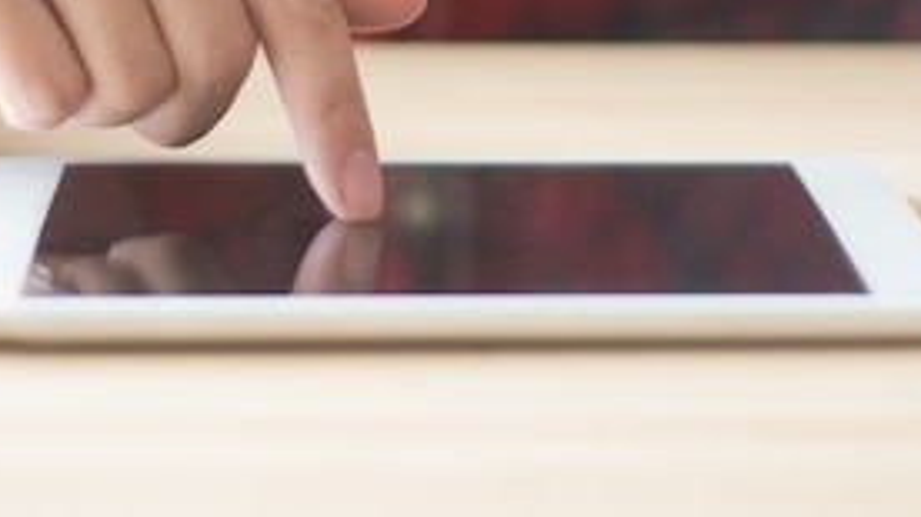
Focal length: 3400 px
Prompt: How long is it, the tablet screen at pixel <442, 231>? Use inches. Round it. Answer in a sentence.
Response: At its longest, the tablet screen at pixel <442, 231> measures roughly 6 in.

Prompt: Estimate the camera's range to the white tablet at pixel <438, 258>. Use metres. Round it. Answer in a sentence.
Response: The white tablet at pixel <438, 258> lies at roughly 0.65 m from the camera.

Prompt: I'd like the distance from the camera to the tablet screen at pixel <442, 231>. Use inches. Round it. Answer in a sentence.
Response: Measured from the camera, the tablet screen at pixel <442, 231> is 26 in away.

